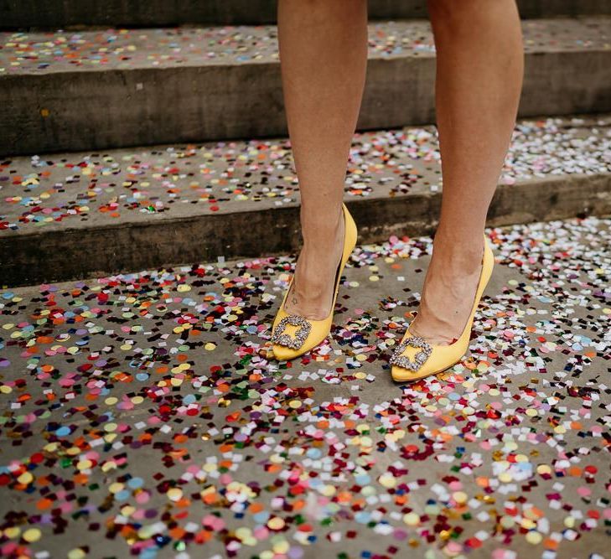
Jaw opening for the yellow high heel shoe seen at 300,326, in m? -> roughly 0.07 m
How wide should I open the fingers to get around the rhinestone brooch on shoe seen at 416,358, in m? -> roughly 0.05 m
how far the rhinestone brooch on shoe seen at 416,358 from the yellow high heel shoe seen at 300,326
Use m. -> roughly 0.16 m
